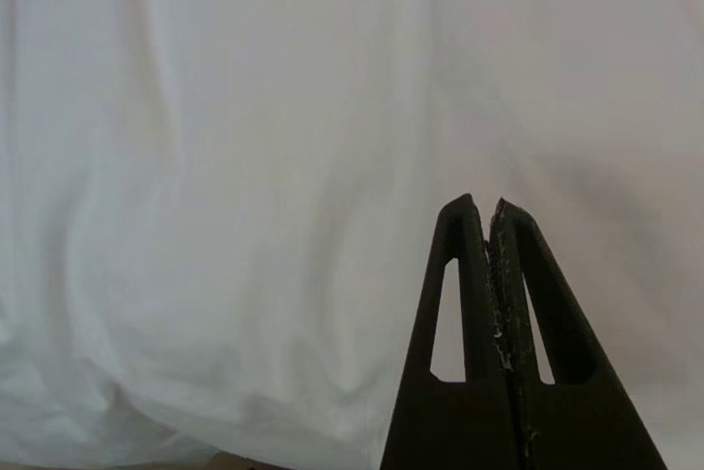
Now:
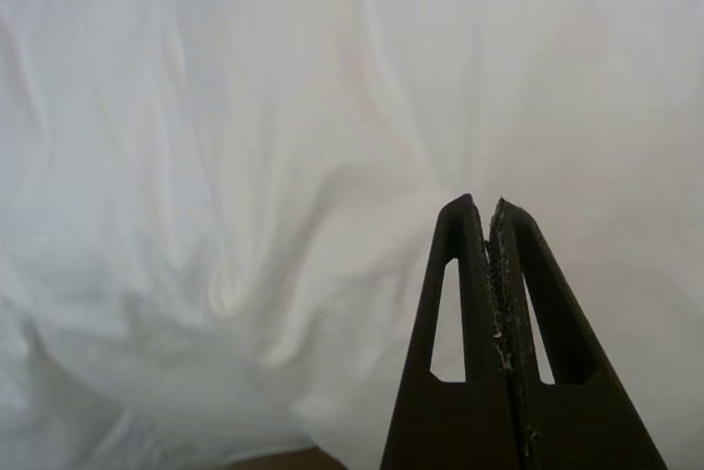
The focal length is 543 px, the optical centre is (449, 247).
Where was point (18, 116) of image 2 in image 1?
[129, 111]
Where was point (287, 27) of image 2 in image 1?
[603, 113]
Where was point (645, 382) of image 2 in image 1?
out of view
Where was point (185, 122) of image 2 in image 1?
[378, 186]
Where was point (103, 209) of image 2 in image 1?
[235, 276]
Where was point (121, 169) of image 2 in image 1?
[270, 228]
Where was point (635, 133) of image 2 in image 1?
out of view
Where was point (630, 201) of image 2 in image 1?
out of view
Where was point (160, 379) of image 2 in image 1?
[250, 439]
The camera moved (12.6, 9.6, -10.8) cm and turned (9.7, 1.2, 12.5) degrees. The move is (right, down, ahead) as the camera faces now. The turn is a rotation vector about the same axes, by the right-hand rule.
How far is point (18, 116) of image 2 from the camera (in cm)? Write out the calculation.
Same point in image 1: (129, 111)
Lens distortion: small
With the camera's turn undone = (129, 111) rotated by (-9.7, -1.2, -12.5) degrees = (107, 276)
Shift in y = 276 - 116 = 160 px
Pixels from centre = 276 - 247 = 29 px
Depth = (focal length * move down - pixels from centre * move ahead) / shift = (543 * 9.6 - 29 * (-10.8)) / 160 = (5212.8 - (-313.2)) / 160 = 5526 / 160 = 34.5 cm
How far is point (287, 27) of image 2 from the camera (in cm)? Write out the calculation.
Same point in image 1: (603, 113)
Lens distortion: small
With the camera's turn undone = (603, 113) rotated by (-9.7, -1.2, -12.5) degrees = (565, 180)
Shift in x = 565 - 287 = 278 px
Pixels from centre = 565 - 449 = 116 px
Depth = (focal length * move right - pixels from centre * move ahead) / shift = (543 * 12.6 - 116 * (-10.8)) / 278 = (6841.8 - (-1252.8)) / 278 = 8094.6 / 278 = 29.1 cm
